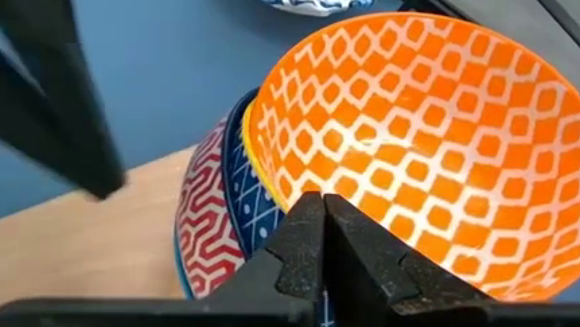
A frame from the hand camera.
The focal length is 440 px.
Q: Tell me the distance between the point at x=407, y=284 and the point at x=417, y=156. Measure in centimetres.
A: 13.5 cm.
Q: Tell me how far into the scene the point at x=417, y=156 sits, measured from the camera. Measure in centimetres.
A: 19.1 cm.
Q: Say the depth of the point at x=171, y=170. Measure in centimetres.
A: 24.9 cm.
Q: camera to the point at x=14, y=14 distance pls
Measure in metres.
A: 0.099 m.
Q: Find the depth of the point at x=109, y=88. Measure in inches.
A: 12.0 in.
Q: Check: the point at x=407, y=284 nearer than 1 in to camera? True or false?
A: False.
